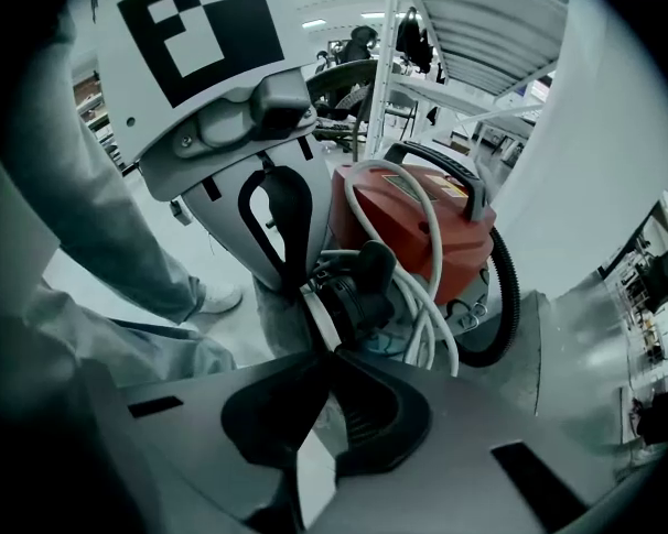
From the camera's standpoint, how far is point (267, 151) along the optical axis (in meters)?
0.091

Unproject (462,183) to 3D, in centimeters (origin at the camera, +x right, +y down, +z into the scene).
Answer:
(12.6, -8.2, 12.9)

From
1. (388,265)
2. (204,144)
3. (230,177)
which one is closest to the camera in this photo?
(204,144)

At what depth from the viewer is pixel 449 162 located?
134mm

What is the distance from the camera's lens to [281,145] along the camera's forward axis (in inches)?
3.72

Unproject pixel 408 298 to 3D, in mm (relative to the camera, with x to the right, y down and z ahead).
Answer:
(61, 27, 129)

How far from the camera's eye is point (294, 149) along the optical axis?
10.0cm

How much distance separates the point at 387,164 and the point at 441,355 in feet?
1.838

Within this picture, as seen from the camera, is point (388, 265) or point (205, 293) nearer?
point (388, 265)

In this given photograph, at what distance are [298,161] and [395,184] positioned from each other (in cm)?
10.8

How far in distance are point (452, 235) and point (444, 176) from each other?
0.584ft

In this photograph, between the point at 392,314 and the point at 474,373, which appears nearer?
the point at 392,314

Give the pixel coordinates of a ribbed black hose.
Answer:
(505, 305)

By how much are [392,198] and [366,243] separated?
62 millimetres

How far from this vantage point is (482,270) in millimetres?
211

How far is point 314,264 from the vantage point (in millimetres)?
148

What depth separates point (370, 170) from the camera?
17.9 cm

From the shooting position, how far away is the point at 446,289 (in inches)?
6.04
